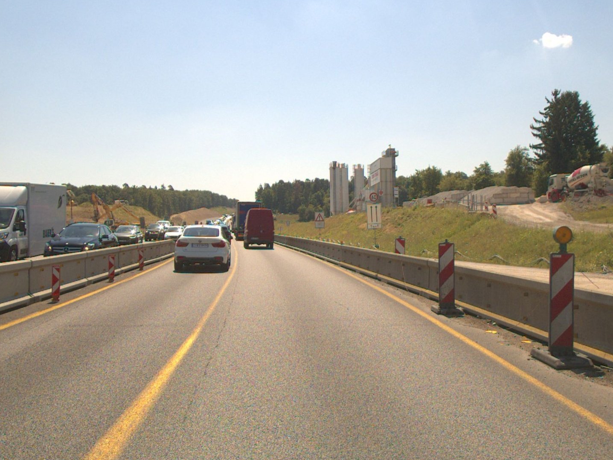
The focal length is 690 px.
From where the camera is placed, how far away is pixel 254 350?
8.62 m

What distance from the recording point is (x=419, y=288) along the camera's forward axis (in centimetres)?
1569

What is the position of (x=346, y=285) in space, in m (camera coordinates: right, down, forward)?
(1.02, 1.37, 17.74)

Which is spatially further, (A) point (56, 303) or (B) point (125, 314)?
(A) point (56, 303)

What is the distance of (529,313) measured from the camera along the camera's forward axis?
9.88 metres

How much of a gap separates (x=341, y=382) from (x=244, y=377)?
100 cm

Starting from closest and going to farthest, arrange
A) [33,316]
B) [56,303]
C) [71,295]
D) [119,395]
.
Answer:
[119,395]
[33,316]
[56,303]
[71,295]

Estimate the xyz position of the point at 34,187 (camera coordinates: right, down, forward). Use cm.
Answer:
(-1031, -151, 2611)

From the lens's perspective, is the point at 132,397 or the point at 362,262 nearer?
the point at 132,397

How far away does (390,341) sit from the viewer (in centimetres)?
927

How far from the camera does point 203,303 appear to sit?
13.8 m

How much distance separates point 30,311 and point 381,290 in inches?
312

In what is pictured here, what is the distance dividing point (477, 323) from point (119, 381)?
605cm

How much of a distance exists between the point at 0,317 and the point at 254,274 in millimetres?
10831

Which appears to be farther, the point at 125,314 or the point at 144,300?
the point at 144,300

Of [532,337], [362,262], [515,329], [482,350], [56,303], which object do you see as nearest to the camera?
[482,350]

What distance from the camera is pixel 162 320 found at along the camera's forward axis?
1115 centimetres

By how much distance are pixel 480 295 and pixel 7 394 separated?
26.6 feet

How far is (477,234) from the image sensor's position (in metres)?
46.2

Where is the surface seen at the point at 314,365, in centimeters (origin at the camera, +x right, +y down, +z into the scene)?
(9, 142, 758)

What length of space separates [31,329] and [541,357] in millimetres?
7096

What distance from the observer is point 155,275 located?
68.3 ft

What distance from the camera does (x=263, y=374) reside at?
7.16 meters
